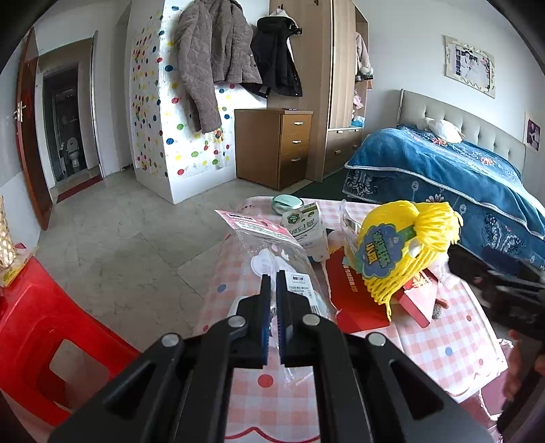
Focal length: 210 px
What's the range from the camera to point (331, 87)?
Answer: Its depth is about 128.1 centimeters.
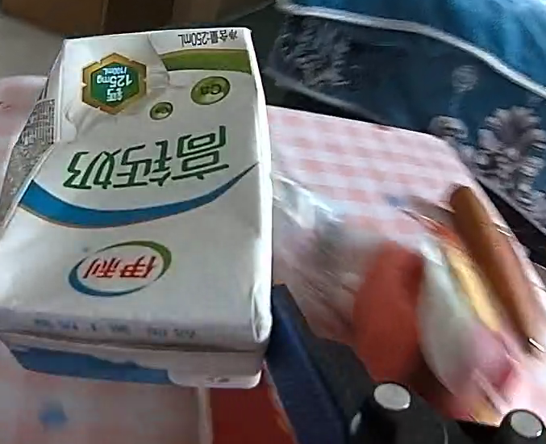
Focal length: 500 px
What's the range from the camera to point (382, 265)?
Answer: Its depth is about 22.9 centimeters.
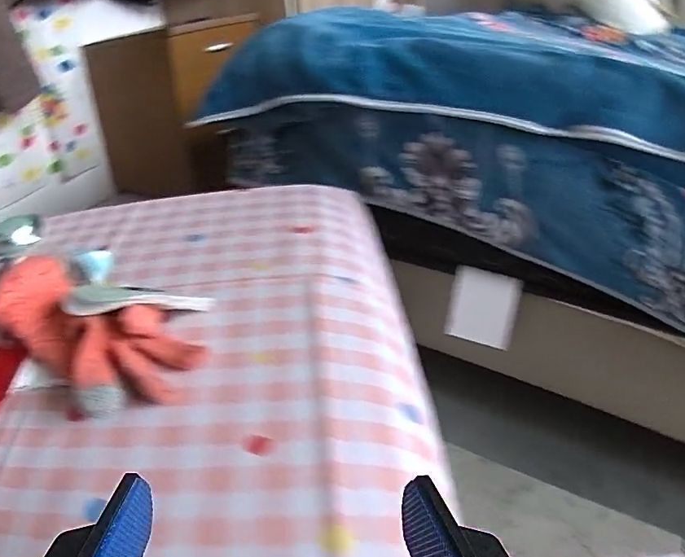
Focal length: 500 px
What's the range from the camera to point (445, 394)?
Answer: Its depth is about 85.4 centimeters.
